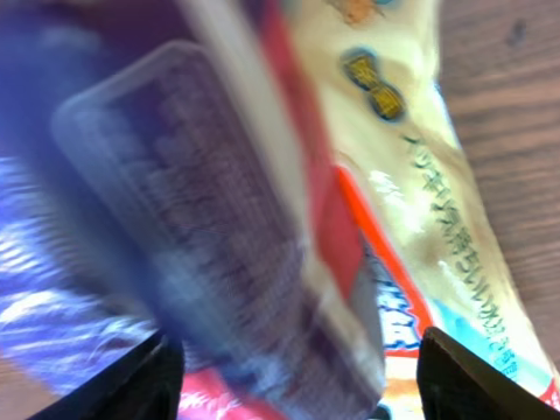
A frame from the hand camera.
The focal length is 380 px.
### Which is the more faraway one, point (530, 292) or point (460, 134)?
Point (530, 292).

### Is point (401, 375) or point (510, 28) the nearer one?
The nearer one is point (510, 28).

### Range to point (506, 357)?
I'd say 124 mm.

### Tell me the distance from the viewpoint to point (545, 347).
Maybe 196 mm.

